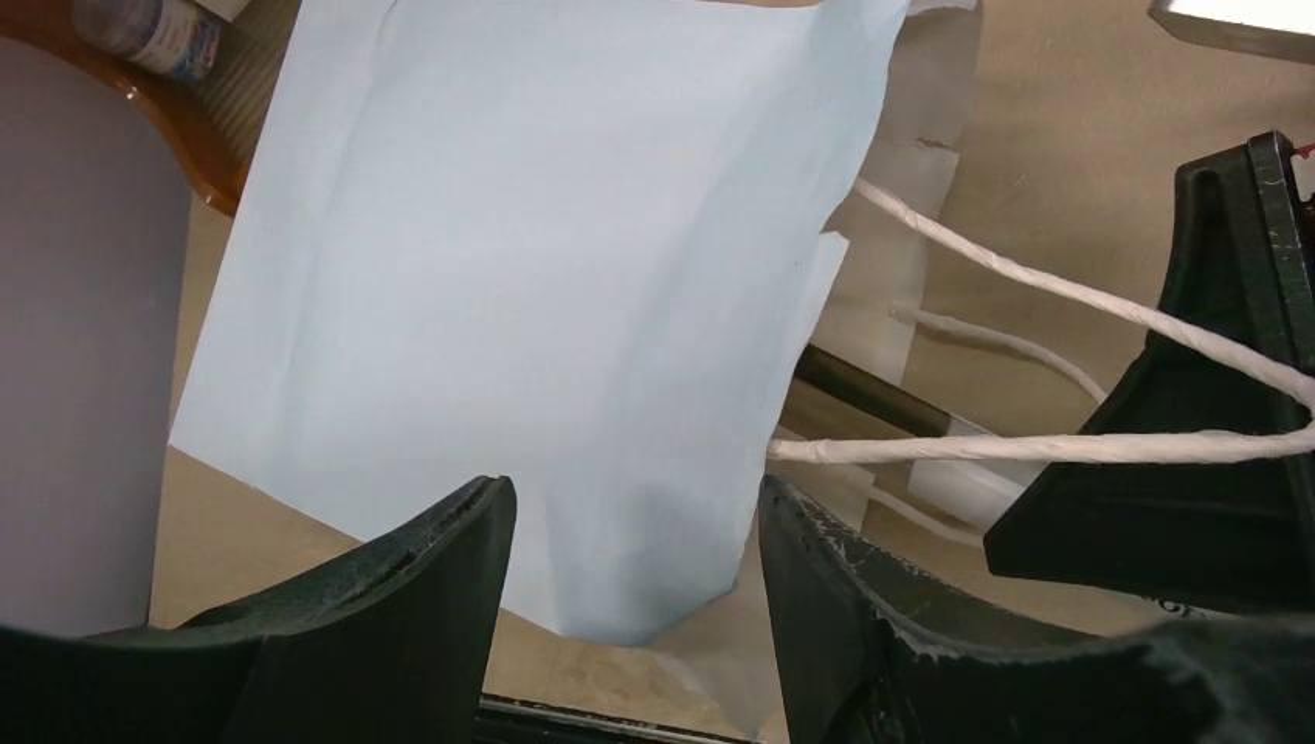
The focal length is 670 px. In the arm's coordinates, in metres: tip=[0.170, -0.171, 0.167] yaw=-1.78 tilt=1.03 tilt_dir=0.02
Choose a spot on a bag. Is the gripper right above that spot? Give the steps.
Bag: at (514, 279)
Going straight down, the gripper lands at: (682, 485)
Offset right in the image ≈ -0.064 m
Offset up in the image ≈ 0.067 m
Image right, in the arm's axes = (cos(yaw), sin(yaw)) = (cos(-1.78), sin(-1.78)) = (-0.208, -0.978)
Image up, in the arm's axes = (-sin(yaw), cos(yaw)) = (0.978, -0.208)
Move = offset right × image right + offset up × image up = -0.064 × (-0.208, -0.978) + 0.067 × (0.978, -0.208) = (0.079, 0.049) m
New position = tip + move = (0.170, -0.171) + (0.079, 0.049) = (0.249, -0.122) m
Distance to move = √(0.079² + 0.049²) = 0.093 m
Lined up (within 0.02 m)? 0.093 ≥ 0.02, so no
